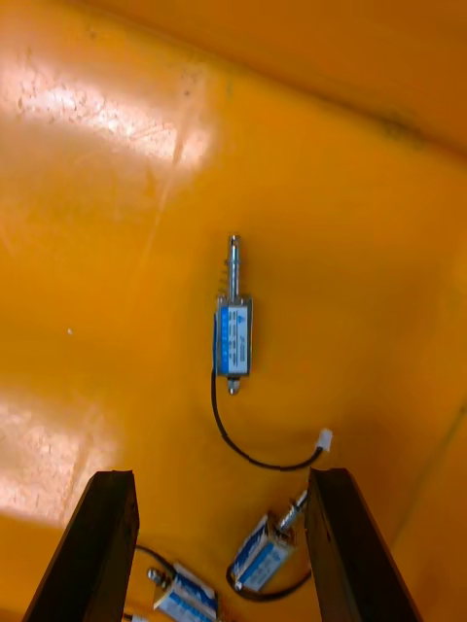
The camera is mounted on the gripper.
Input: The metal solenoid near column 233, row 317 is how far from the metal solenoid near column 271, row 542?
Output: around 3.9 in
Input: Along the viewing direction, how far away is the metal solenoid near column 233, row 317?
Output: around 5.6 in
